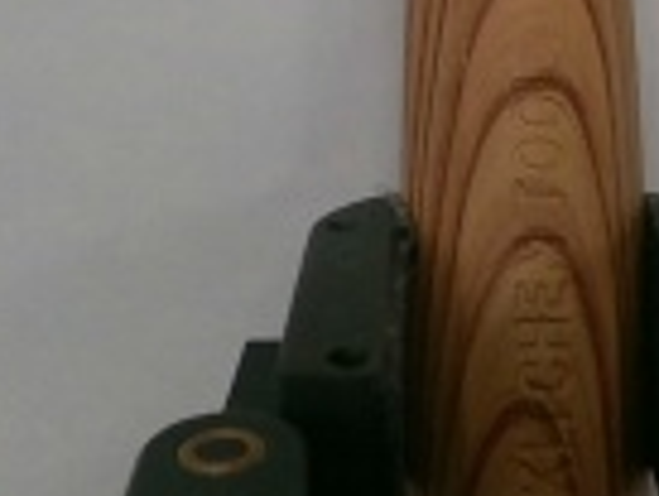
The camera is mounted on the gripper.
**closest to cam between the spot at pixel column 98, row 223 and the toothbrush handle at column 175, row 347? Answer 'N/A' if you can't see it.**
N/A

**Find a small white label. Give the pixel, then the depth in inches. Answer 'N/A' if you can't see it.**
N/A

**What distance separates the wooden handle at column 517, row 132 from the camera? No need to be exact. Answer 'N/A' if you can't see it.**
From the lens, the wooden handle at column 517, row 132 is about 4in away.

